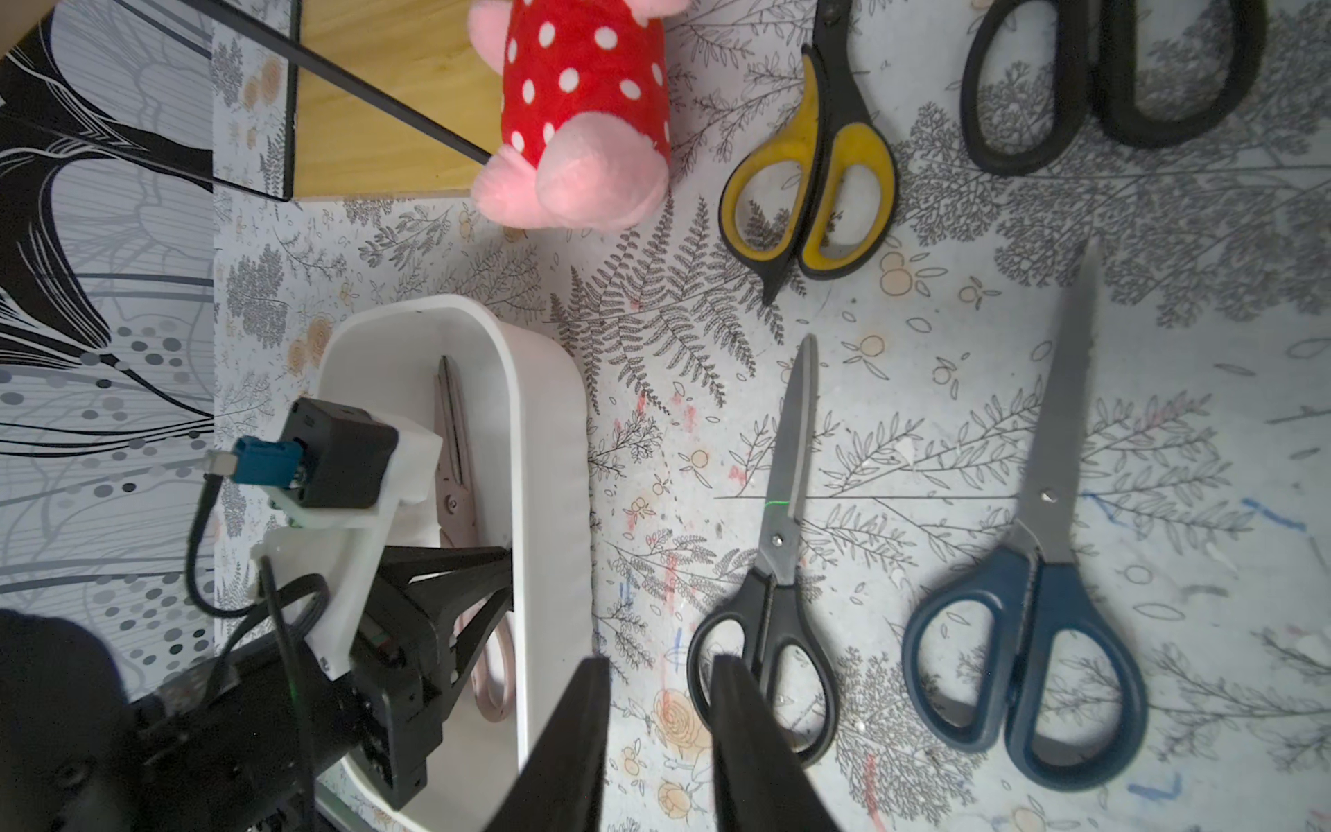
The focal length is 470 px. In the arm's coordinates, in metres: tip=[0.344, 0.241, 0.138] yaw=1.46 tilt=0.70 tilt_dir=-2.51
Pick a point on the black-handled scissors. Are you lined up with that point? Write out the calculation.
Black-handled scissors: at (764, 608)
Spot straight below the gripper: (799, 552)
Gap right in the picture ~ -0.014 m
Gap up in the picture ~ -0.024 m
Picture right, in the arm's axes = (cos(yaw), sin(yaw)) = (cos(1.46), sin(1.46)) = (0.111, 0.994)
Picture up, in the arm's axes = (-sin(yaw), cos(yaw)) = (-0.994, 0.111)
Move = gap right * picture right + gap up * picture up = -0.014 * (0.111, 0.994) + (-0.024) * (-0.994, 0.111) = (0.022, -0.017) m
Target = tip + move = (0.344, 0.241) + (0.022, -0.017) = (0.366, 0.224) m
Distance to move = sqrt(0.022**2 + (-0.017)**2) = 0.028 m
Lined up (within 0.02 m)? 0.028 >= 0.02, so no
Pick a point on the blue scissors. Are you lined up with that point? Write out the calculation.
Blue scissors: at (1023, 582)
Spot straight below the gripper: (799, 552)
Gap right in the picture ~ 0.076 m
Gap up in the picture ~ 0.000 m
Picture right, in the arm's axes = (cos(yaw), sin(yaw)) = (cos(1.46), sin(1.46)) = (0.111, 0.994)
Picture up, in the arm's axes = (-sin(yaw), cos(yaw)) = (-0.994, 0.111)
Move = gap right * picture right + gap up * picture up = 0.076 * (0.111, 0.994) + 0.000 * (-0.994, 0.111) = (0.008, 0.076) m
Target = tip + move = (0.344, 0.241) + (0.008, 0.076) = (0.352, 0.317) m
Distance to move = sqrt(0.008**2 + 0.076**2) = 0.076 m
Lined up (within 0.02 m)? 0.076 >= 0.02, so no
